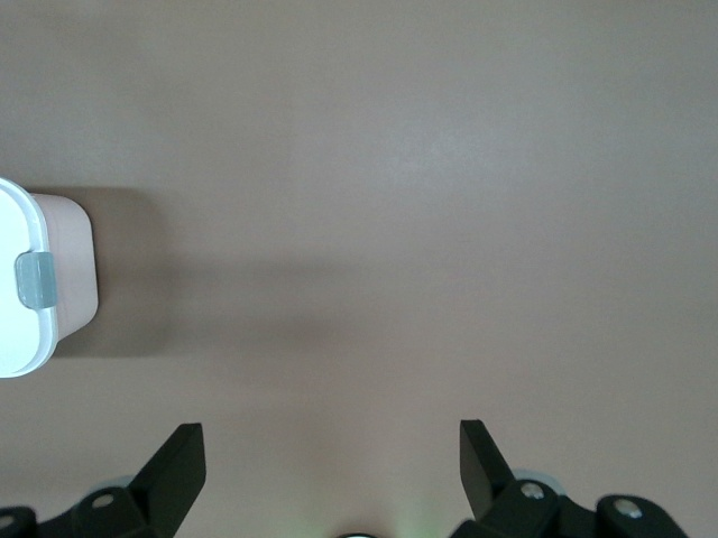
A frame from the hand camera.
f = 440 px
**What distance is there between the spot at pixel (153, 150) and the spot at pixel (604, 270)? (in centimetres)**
Just about 67.7 cm.

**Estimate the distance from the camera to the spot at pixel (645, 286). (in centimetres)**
64.0 cm.

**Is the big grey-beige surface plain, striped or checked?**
Plain

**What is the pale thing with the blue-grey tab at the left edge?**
It looks like a lidded plastic container with a clip on its side.

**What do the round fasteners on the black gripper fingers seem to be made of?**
Shiny metal

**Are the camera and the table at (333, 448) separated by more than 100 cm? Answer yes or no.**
No.

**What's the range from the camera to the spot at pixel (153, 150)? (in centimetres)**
61.4 cm or so.

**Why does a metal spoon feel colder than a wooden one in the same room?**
Metal conducts heat away from your hand faster than wood does.

